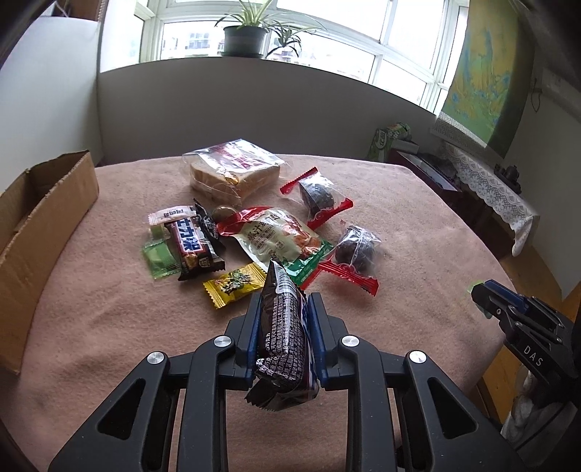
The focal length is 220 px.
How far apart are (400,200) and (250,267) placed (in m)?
0.282

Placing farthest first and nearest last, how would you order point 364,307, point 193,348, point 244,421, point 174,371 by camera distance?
point 364,307, point 193,348, point 244,421, point 174,371

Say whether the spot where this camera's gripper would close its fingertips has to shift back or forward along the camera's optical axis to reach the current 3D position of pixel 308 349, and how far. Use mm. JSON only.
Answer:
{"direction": "back", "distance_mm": 45}

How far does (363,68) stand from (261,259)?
1.840 meters

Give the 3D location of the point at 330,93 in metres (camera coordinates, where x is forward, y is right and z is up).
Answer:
(0.695, 0.165, 0.552)

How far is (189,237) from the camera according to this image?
0.173 metres

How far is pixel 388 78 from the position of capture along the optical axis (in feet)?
4.388

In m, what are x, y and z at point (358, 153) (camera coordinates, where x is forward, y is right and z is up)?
(0.924, 0.327, 0.398)

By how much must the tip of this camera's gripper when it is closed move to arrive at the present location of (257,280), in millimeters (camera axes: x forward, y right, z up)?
(38, -22, 5)

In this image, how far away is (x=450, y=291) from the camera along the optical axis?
200 millimetres

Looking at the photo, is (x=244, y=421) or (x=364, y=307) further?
(x=364, y=307)

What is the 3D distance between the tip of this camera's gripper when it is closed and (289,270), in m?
0.058

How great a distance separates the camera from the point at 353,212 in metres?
0.278

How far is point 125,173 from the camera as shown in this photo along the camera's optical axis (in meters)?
0.259

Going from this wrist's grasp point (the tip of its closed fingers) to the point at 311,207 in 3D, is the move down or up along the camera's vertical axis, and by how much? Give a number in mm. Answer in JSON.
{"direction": "up", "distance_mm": 71}

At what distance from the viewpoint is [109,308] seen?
0.124 m

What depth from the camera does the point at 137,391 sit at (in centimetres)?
5.0

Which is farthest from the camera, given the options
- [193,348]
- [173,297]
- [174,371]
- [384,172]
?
[384,172]

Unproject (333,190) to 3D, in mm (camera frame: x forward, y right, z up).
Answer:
(233, 51, 55)

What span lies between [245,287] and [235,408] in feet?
0.280

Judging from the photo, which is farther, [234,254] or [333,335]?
[234,254]

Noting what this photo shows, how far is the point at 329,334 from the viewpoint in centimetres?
8.2

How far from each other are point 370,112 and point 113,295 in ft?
3.305

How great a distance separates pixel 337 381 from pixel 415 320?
14.4cm

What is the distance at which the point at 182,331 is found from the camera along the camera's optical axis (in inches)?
5.16

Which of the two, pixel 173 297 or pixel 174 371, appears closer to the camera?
pixel 174 371

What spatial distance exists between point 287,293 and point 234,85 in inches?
28.97
